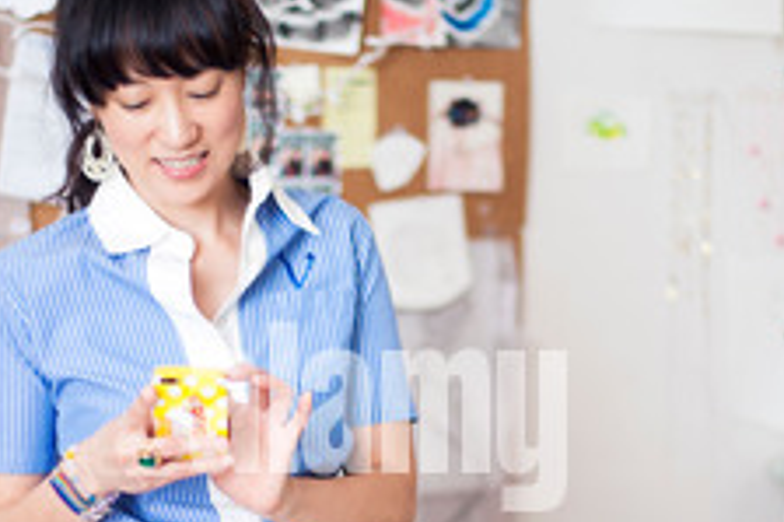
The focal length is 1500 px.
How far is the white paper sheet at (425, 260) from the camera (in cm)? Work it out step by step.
Opposite edges: (419, 195), (419, 312)
Actual span ≈ 19.9 cm
Span in the image = 312 - 195 = 117 px
Distance from the camera = focal length · actual span / span in the image = 1500 · 19.9 / 117 = 255.1 cm
